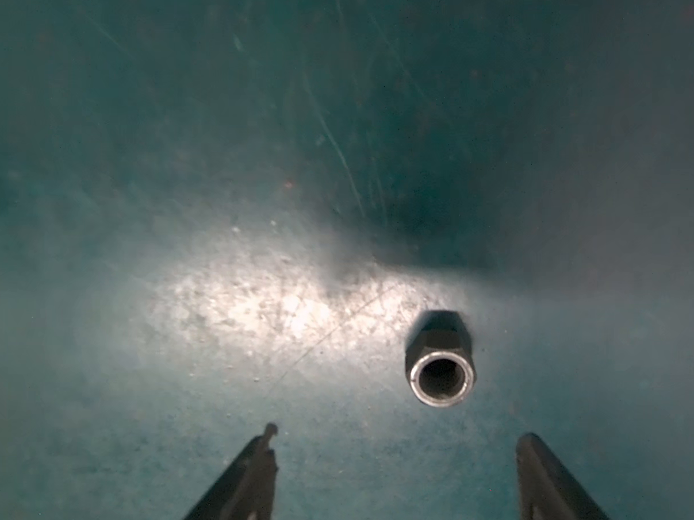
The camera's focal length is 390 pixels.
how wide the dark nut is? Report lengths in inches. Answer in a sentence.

The true width of the dark nut is 0.8 inches.

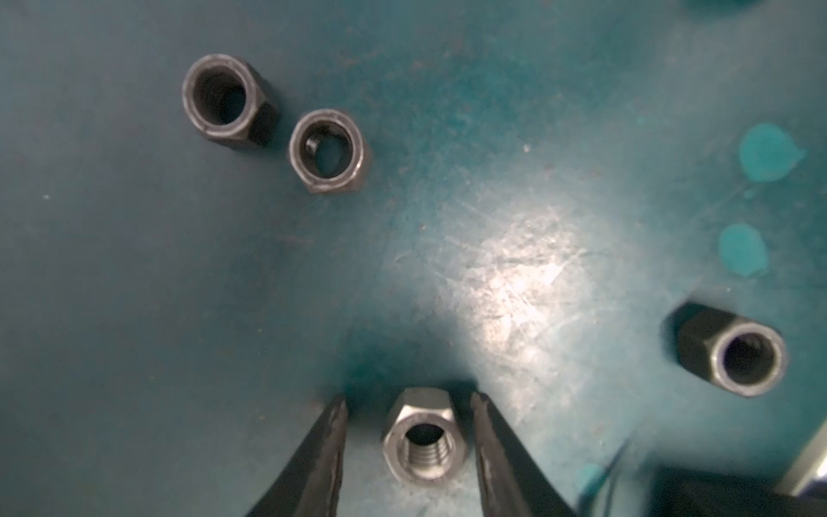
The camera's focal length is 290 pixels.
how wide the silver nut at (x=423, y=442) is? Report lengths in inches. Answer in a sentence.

The true width of the silver nut at (x=423, y=442) is 0.9 inches.

